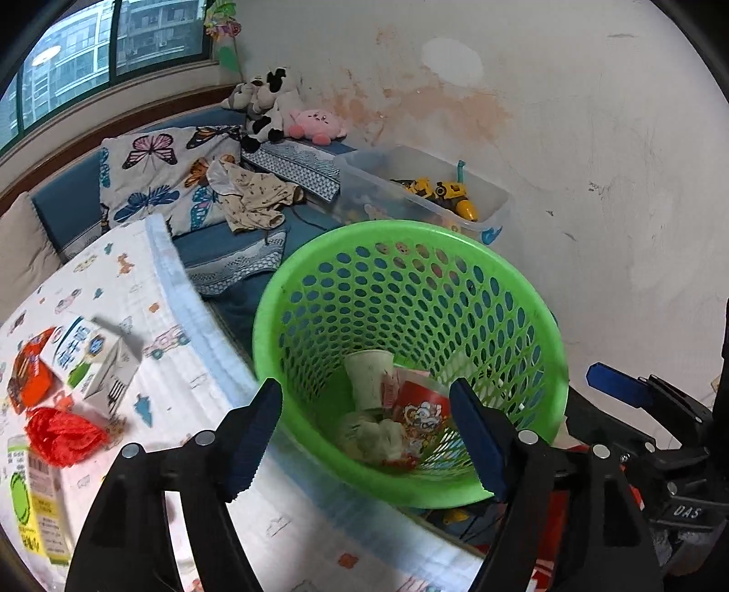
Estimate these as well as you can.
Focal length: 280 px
(1) How far is the patterned bed cover near (182, 364) from where the picture was taken?
Solution: 202 millimeters
(2) Is the spot at (171, 201) farther from the camera than the red printed cup near (422, 410), or is it the other way around?
Solution: The spot at (171, 201)
(3) Estimate the camera's range to the white paper cup near (367, 378).
Solution: 381 millimeters
(4) Say how far the red printed cup near (422, 410) is from the green basket near (542, 319).
Solution: 173 millimeters
(5) Let me know the depth of the crumpled wad near (378, 437).
Solution: 292 millimeters
(6) How much deeper does the green basket near (542, 319) sit in the image than the spot at (446, 498)?
Solution: 102 millimeters
(7) At what distance from the camera does the spot at (566, 285) appear?
Solution: 693 millimeters
